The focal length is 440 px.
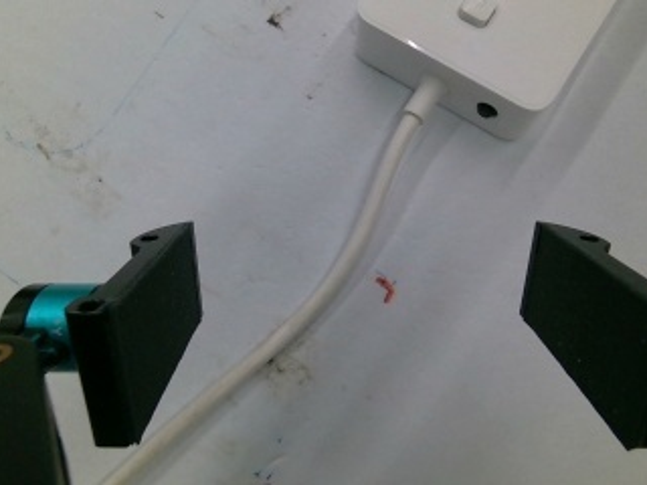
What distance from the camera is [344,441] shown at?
7.04 inches

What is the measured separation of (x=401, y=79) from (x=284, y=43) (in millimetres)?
59

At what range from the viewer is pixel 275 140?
0.200 metres

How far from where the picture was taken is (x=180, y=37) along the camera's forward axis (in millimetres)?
212

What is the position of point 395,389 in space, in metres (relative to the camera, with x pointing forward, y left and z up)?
(0.180, -0.029, -0.060)

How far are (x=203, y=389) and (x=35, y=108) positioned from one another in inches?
6.24

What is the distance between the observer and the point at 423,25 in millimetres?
171

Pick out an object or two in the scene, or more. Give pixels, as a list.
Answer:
- white cord (346, 259)

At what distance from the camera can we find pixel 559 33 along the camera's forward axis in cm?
16.7

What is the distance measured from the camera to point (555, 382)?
0.576 ft

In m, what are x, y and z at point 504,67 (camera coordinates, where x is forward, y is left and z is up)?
(0.166, -0.069, 0.067)

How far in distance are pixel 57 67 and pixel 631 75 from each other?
10.55 inches

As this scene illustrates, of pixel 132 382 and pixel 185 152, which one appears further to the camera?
pixel 185 152

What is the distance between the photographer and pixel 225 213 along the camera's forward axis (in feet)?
0.646

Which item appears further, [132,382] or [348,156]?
[348,156]

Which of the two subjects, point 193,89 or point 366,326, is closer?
point 366,326

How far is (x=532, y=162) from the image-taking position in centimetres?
18.9

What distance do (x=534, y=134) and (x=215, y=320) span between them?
0.161 m
